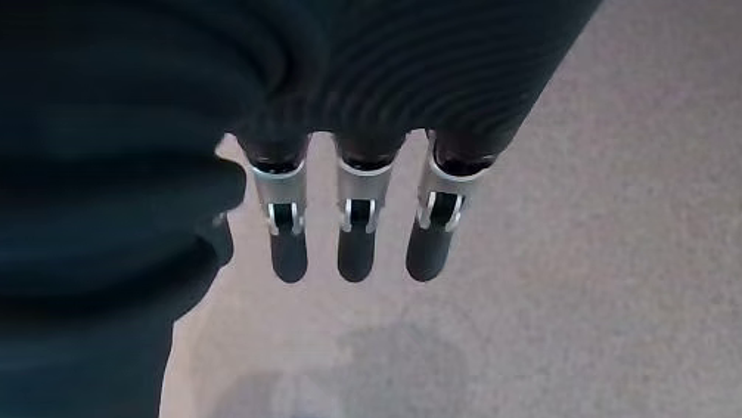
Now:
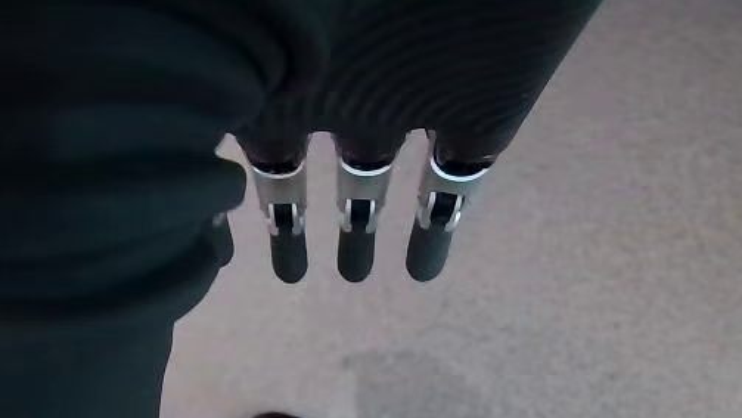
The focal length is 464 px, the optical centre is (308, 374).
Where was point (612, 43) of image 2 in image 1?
[679, 101]
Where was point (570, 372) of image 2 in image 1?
[596, 417]
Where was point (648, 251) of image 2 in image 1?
[685, 312]
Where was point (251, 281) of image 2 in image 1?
[306, 298]
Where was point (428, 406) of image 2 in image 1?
out of view
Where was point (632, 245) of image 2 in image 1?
[670, 304]
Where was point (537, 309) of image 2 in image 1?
[574, 355]
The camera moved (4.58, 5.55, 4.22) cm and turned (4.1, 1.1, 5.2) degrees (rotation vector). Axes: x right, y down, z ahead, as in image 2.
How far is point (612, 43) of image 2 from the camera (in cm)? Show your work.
In image 1: (679, 101)
Lens distortion: small
Without the rotation = (679, 101) rotated by (-4.1, -1.1, -5.2) degrees = (627, 118)
Shift in y = 118 − 43 = 75 px
Pixels from centre = 118 − 374 = -256 px
Depth = (focal length × move down − pixels from centre × move ahead) / shift = (464 × 5.55 − (-256) × 4.22) / 75 = (2575.2 − (-1080.32)) / 75 = 3655.52 / 75 = 48.7 cm
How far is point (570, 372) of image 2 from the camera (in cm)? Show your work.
In image 1: (596, 417)
Lens distortion: small
Without the rotation = (596, 417) rotated by (-4.1, -1.1, -5.2) degrees = (590, 424)
Shift in y = 424 − 372 = 52 px
Pixels from centre = 424 − 374 = 50 px
Depth = (focal length × move down − pixels from centre × move ahead) / shift = (464 × 5.55 − 50 × 4.22) / 52 = (2575.2 − 211) / 52 = 2364.2 / 52 = 45.5 cm
